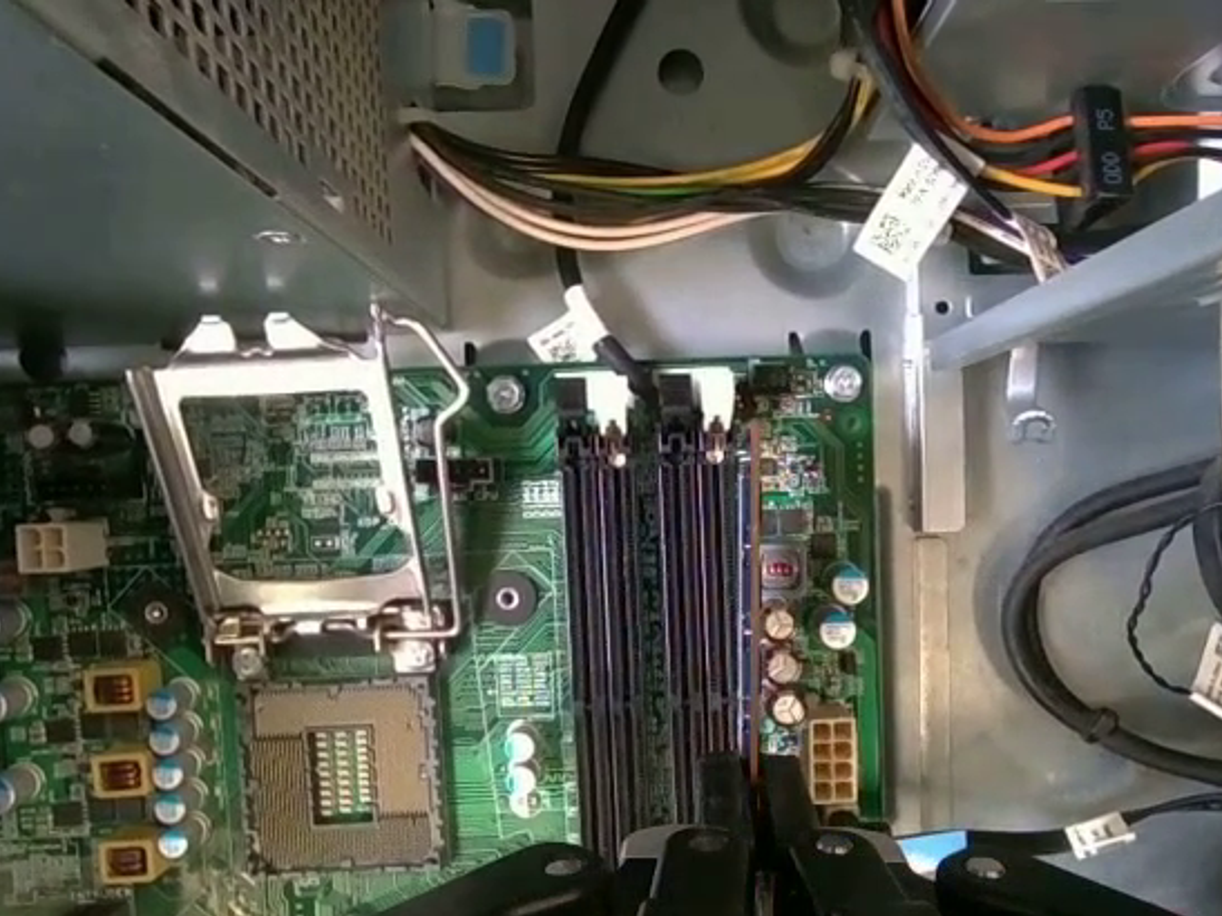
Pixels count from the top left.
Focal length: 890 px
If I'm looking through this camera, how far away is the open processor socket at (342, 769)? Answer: Roughly 7.5 inches from the viewpoint.
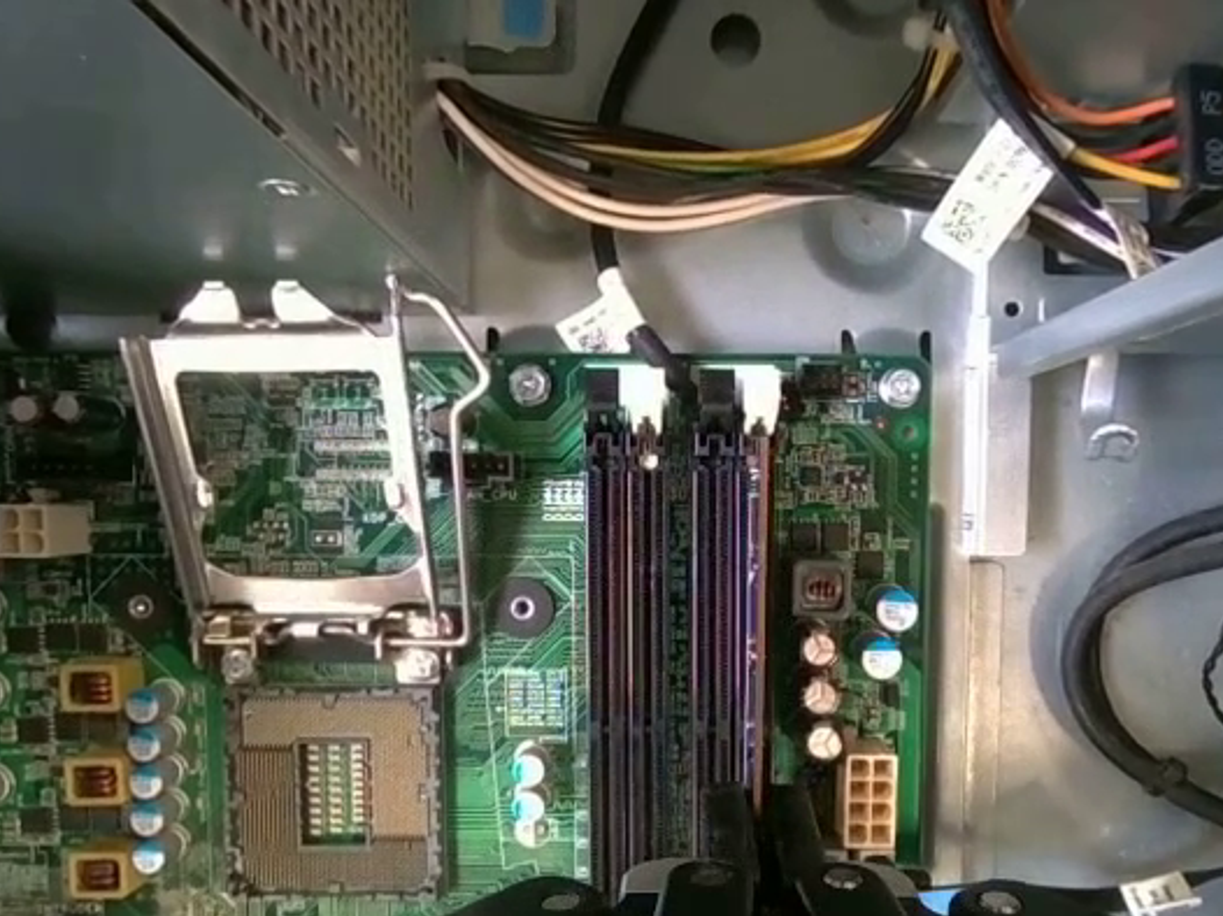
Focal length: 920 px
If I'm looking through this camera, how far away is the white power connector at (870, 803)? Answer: Roughly 6.9 inches from the viewpoint.
